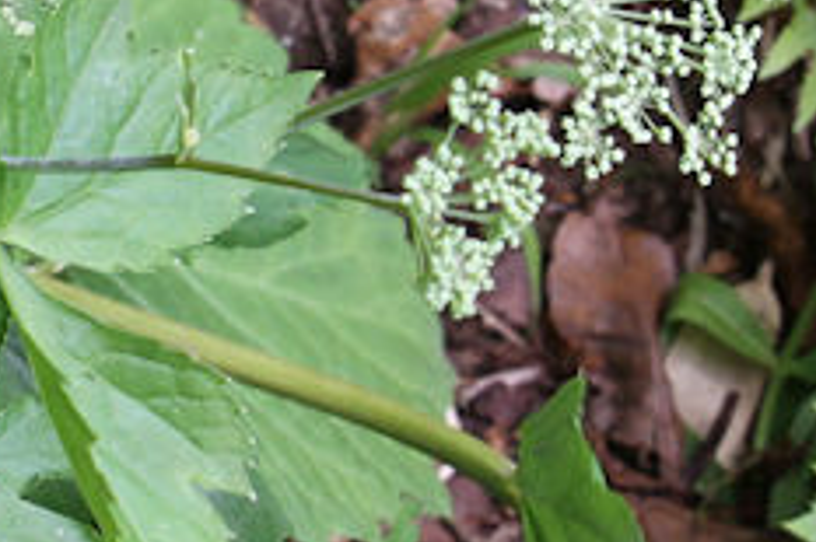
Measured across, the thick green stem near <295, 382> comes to 0.6 centimeters.
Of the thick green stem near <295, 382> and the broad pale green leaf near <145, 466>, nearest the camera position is the broad pale green leaf.
